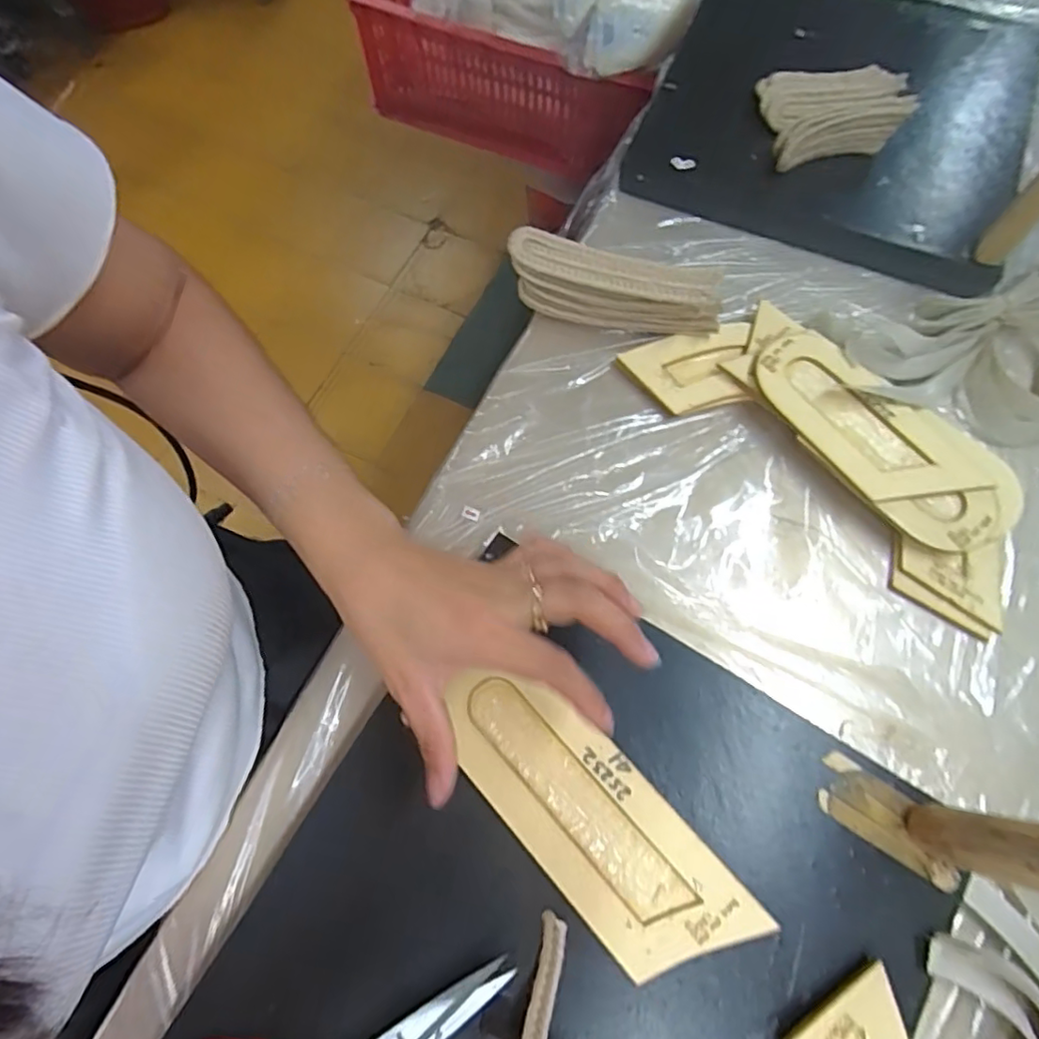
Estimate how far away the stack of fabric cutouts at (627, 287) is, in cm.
44.1
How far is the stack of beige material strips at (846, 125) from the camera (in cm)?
49.5
